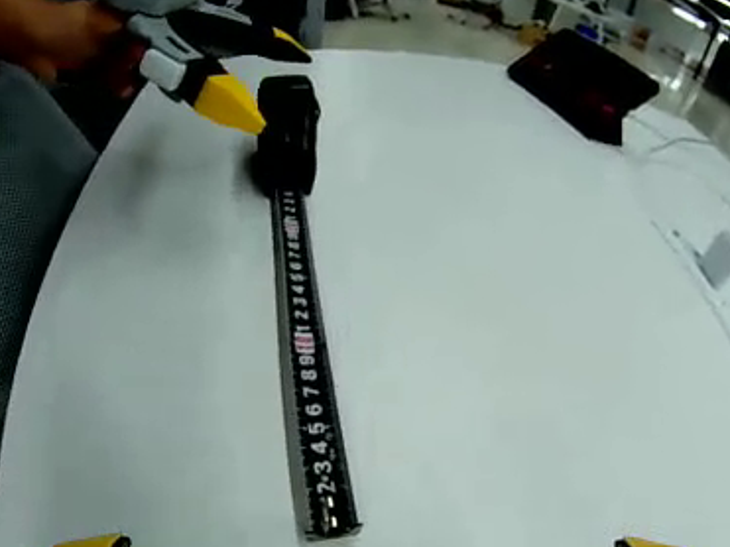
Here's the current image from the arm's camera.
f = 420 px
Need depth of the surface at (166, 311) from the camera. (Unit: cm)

approximately 24.0 cm

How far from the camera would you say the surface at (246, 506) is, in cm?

approximately 16.8 cm

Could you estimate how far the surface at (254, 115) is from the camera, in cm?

approximately 22.8 cm

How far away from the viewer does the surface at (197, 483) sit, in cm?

approximately 17.3 cm

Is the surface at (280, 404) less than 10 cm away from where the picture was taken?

no

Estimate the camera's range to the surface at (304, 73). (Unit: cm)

approximately 51.3 cm

